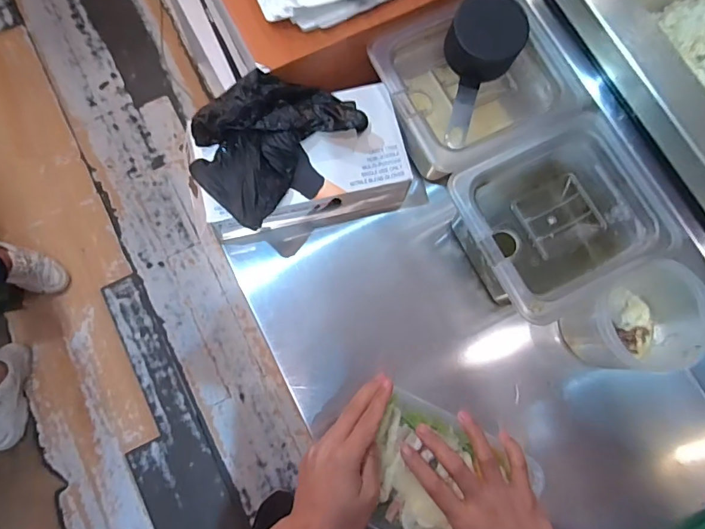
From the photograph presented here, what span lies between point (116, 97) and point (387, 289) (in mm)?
1307

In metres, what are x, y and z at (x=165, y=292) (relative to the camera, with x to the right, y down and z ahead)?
(-0.540, 0.083, 1.259)

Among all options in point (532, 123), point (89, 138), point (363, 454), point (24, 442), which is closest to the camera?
point (363, 454)

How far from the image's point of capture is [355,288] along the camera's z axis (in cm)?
52.2

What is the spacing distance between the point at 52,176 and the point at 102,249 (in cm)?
29.5

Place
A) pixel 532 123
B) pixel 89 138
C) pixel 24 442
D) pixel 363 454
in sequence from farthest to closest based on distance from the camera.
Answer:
pixel 89 138 > pixel 24 442 > pixel 532 123 > pixel 363 454

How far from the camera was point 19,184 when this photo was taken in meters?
1.33

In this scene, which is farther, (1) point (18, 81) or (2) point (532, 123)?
(1) point (18, 81)

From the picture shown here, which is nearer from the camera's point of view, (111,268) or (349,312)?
(349,312)

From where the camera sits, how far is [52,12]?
1.45 meters

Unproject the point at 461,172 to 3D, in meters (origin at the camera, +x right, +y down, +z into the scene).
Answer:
(0.101, -0.086, 0.423)

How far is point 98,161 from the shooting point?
1.34m

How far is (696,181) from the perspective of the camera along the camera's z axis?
0.39m

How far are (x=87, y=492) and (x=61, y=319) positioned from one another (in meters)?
0.47

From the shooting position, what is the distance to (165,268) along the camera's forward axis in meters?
1.28

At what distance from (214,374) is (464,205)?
99.8 centimetres

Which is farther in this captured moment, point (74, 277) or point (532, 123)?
point (74, 277)

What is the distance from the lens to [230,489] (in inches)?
44.53

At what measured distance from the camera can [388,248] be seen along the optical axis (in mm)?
530

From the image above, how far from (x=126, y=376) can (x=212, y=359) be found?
0.775 ft

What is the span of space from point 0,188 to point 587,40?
1.57 m

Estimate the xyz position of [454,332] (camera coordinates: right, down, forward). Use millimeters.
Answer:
(115, 78, 512)

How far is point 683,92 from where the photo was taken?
0.39 meters
